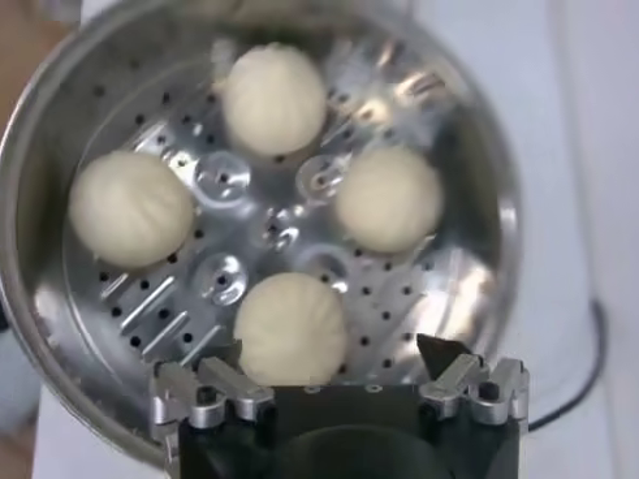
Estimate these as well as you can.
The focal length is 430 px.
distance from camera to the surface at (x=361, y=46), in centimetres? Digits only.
30.7
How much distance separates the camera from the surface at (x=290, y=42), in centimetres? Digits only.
32.0
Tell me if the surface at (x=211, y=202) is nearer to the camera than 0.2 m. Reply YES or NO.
NO.
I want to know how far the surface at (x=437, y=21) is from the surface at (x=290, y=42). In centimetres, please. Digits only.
31.2
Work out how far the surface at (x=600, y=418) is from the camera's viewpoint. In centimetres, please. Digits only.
46.3
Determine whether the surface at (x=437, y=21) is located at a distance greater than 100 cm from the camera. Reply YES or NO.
NO.
